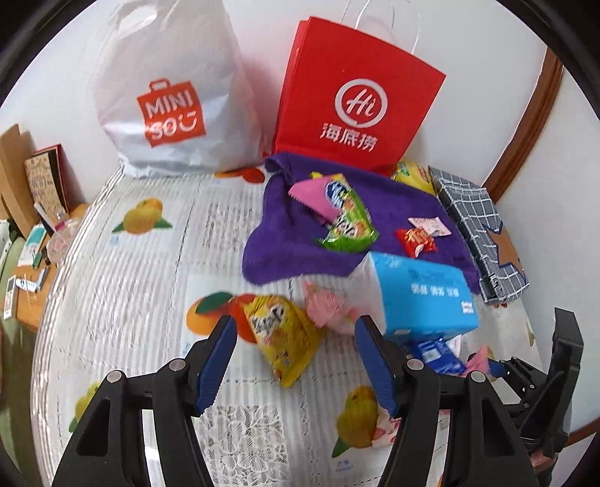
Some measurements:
[request] Which one is closer to the lens, the grey checked fabric box near (480,225) or the small pink packet near (326,307), in this image?
[reply] small pink packet
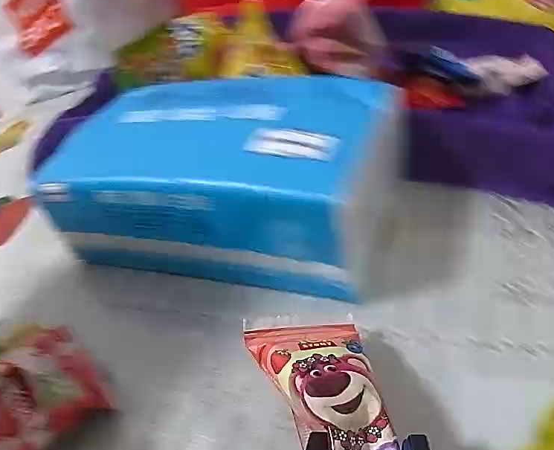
[request] Which one is closer to the lens, the blue tissue box near (225,190) or the long pink bear-printed candy packet near (340,397), in this image?
[reply] long pink bear-printed candy packet
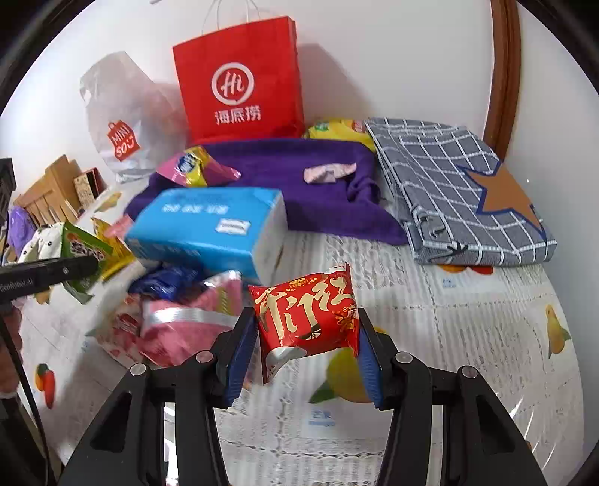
[request] Which one is closer to the lens, the glossy red packet near (307,318) or pixel (267,267), in this image?
[reply] glossy red packet near (307,318)
